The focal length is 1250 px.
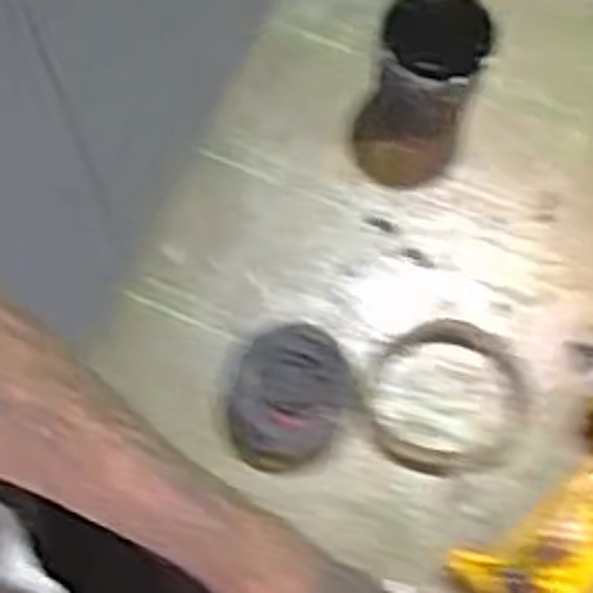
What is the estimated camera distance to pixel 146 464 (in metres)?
0.507

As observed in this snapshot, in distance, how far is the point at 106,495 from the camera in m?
0.510

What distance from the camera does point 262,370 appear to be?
2.194ft

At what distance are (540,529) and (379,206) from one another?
8.17 inches

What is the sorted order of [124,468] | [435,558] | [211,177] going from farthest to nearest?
[211,177]
[435,558]
[124,468]

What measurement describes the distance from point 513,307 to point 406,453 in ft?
0.344

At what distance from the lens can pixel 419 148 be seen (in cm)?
74.2

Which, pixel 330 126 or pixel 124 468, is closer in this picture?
pixel 124 468

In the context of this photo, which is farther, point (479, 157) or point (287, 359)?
point (479, 157)

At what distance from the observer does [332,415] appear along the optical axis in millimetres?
665

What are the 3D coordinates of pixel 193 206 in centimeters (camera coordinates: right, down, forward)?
(-6.0, -5.3, 73.4)

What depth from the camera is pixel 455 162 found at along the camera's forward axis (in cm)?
75.1

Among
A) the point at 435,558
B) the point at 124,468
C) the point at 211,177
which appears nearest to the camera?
the point at 124,468

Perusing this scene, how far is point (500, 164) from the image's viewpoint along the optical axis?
755 mm

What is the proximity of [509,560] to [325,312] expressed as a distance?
0.169 m

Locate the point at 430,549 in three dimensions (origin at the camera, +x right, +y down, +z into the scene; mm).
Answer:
(70, 133, 662)

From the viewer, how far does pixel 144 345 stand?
700 mm

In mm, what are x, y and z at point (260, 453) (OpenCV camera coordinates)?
(-19, 84, 670)

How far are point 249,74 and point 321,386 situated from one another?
21.4 cm

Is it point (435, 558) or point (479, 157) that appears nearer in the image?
point (435, 558)

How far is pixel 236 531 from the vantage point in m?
0.508

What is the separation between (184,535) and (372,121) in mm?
324

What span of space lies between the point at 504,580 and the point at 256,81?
0.331 meters
